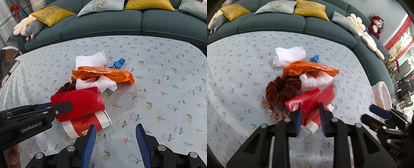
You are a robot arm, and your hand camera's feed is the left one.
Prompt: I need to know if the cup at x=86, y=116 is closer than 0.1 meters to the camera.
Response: No

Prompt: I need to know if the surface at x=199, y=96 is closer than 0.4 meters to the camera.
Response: Yes

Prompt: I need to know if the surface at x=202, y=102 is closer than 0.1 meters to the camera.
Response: No

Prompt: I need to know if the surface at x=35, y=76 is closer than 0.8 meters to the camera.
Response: Yes

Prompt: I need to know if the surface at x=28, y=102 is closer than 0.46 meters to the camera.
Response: Yes

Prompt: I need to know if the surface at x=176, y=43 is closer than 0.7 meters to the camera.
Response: Yes

